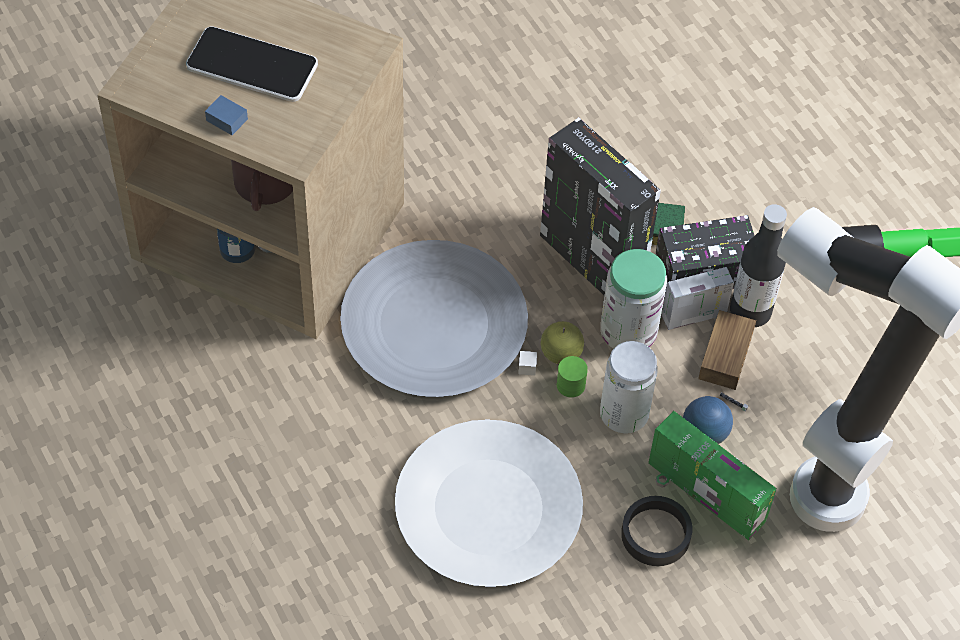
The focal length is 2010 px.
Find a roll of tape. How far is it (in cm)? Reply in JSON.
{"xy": [663, 506], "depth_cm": 266.2}
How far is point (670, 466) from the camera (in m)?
2.670
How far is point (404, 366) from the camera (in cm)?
277.5
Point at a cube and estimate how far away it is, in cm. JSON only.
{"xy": [527, 363], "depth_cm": 276.4}
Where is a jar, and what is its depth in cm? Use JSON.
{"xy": [633, 298], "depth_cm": 269.0}
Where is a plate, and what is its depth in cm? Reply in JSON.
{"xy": [434, 318], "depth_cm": 282.3}
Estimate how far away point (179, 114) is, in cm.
255.2
